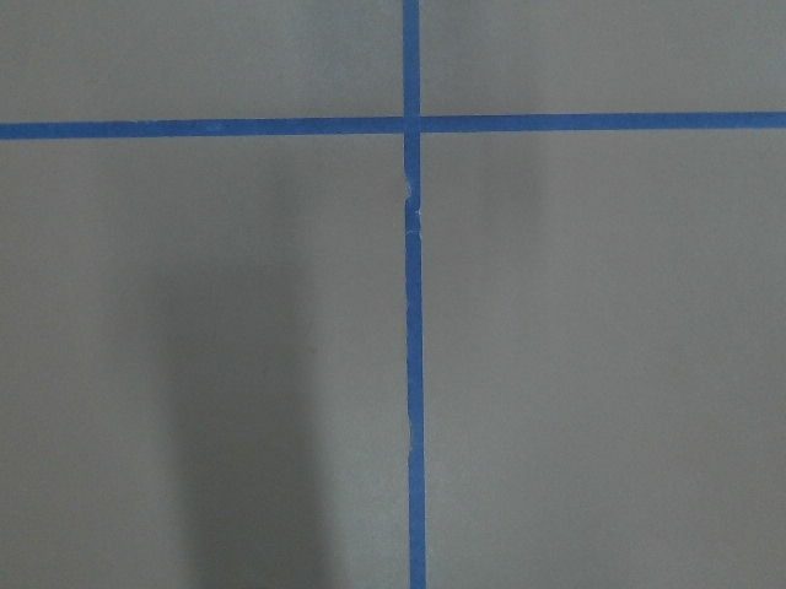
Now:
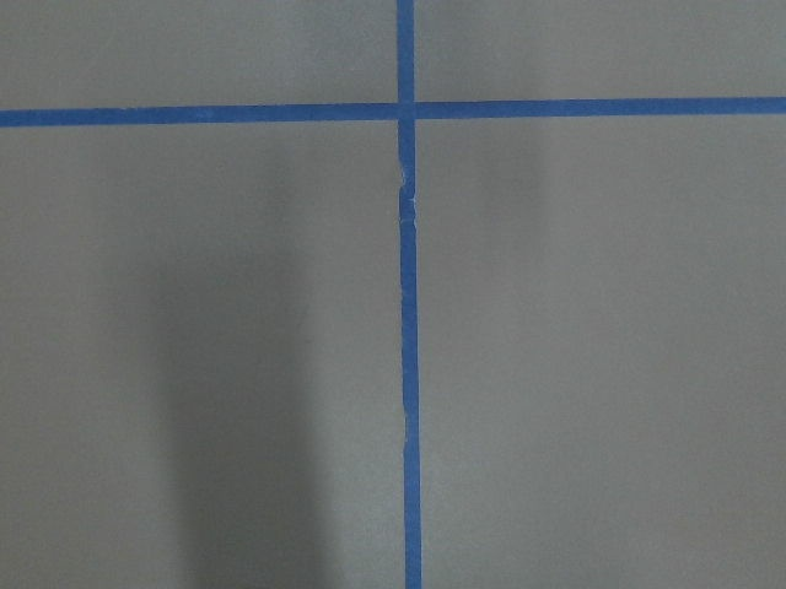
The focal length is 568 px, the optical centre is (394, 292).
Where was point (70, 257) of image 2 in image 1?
[81, 267]
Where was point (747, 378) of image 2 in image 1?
[748, 388]
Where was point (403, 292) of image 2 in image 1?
[408, 303]
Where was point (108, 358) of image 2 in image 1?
[117, 367]
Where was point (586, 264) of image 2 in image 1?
[589, 275]
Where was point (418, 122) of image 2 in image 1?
[423, 135]
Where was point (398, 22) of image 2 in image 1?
[404, 38]
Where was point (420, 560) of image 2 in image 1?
[424, 568]
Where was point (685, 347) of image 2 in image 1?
[687, 358]
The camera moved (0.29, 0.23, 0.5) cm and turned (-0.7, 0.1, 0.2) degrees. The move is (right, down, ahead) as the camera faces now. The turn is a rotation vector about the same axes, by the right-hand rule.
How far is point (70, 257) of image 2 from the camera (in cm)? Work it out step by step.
In image 1: (81, 267)
Lens distortion: small
With the camera's turn undone = (81, 267) rotated by (0.7, -0.1, -0.2) degrees = (79, 261)
Disparity in x = 79 − 70 = 9 px, too small to triangulate
Estimated depth ≈ 34.2 cm
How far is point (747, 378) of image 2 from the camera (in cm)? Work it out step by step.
In image 1: (748, 388)
Lens distortion: small
With the camera's turn undone = (748, 388) rotated by (0.7, -0.1, -0.2) degrees = (746, 380)
Disparity in y = 380 − 378 = 2 px, too small to triangulate
Estimated depth ≈ 35.3 cm
